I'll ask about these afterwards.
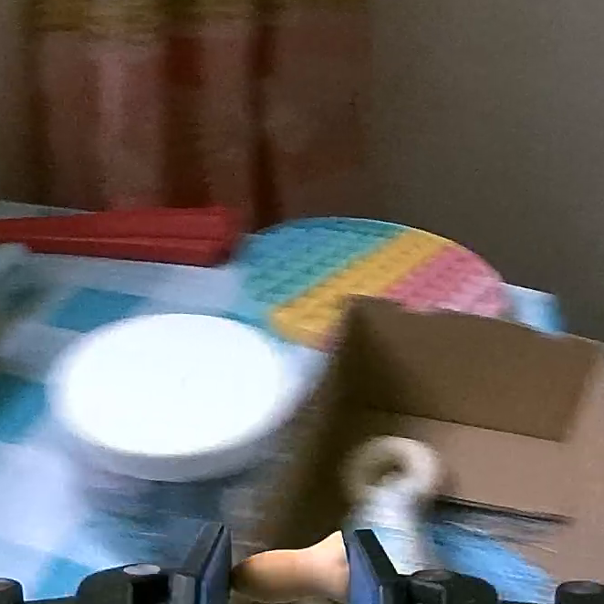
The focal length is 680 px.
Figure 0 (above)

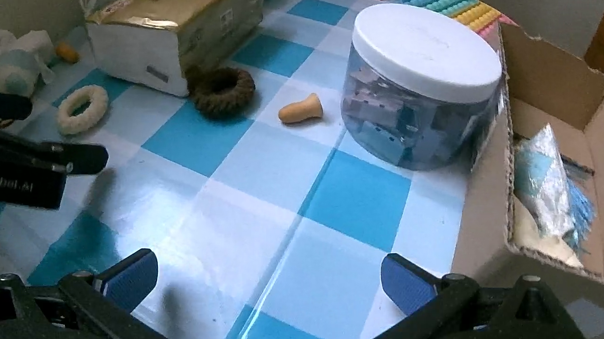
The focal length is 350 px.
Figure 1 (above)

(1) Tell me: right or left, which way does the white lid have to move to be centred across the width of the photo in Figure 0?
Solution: Right.
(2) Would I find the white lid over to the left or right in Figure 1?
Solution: Right.
